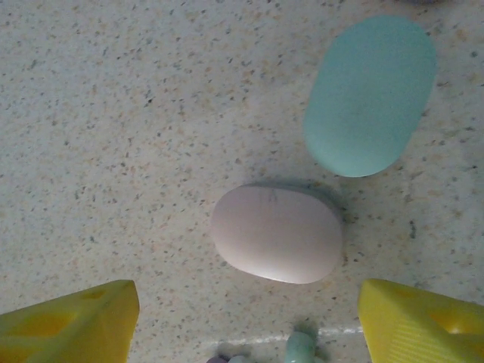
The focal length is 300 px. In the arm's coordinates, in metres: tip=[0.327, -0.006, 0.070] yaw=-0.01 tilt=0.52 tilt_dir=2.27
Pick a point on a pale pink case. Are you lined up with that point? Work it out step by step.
Pale pink case: at (276, 233)
Where the gripper would land: (278, 258)
Error right in the picture ~ -0.001 m
Error up in the picture ~ 0.011 m
Picture right, in the arm's axes = (cos(yaw), sin(yaw)) = (cos(-0.01), sin(-0.01)) = (1.000, -0.010)
Picture up, in the arm's axes = (-sin(yaw), cos(yaw)) = (0.010, 1.000)
Move = error right * picture right + error up * picture up = -0.001 * (1.000, -0.010) + 0.011 * (0.010, 1.000) = (-0.001, 0.011) m
Target = tip + move = (0.327, -0.006) + (-0.001, 0.011) = (0.326, 0.005) m
Length of the move = sqrt((-0.001)**2 + 0.011**2) = 0.011 m
Lined up (within 0.02 m)? 0.011 < 0.02, so yes
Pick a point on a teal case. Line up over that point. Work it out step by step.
Teal case: at (370, 96)
Where the gripper would land: (278, 258)
Error right in the picture ~ 0.036 m
Error up in the picture ~ 0.065 m
Picture right, in the arm's axes = (cos(yaw), sin(yaw)) = (cos(-0.01), sin(-0.01)) = (1.000, -0.010)
Picture up, in the arm's axes = (-sin(yaw), cos(yaw)) = (0.010, 1.000)
Move = error right * picture right + error up * picture up = 0.036 * (1.000, -0.010) + 0.065 * (0.010, 1.000) = (0.037, 0.065) m
Target = tip + move = (0.327, -0.006) + (0.037, 0.065) = (0.364, 0.059) m
Length of the move = sqrt(0.037**2 + 0.065**2) = 0.075 m
Lined up before moving (within 0.02 m)? 0.075 >= 0.02, so no
